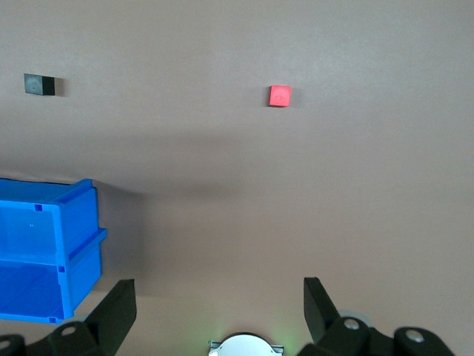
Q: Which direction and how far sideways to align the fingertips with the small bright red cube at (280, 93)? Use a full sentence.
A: The lateral shift required before the jaws line up with the small bright red cube at (280, 93) is 8.9 centimetres right.
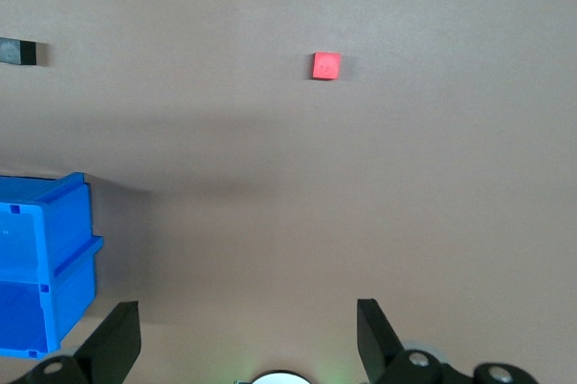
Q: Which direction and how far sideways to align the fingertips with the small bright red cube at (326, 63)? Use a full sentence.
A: The lateral shift required before the jaws line up with the small bright red cube at (326, 63) is 9.0 centimetres right.
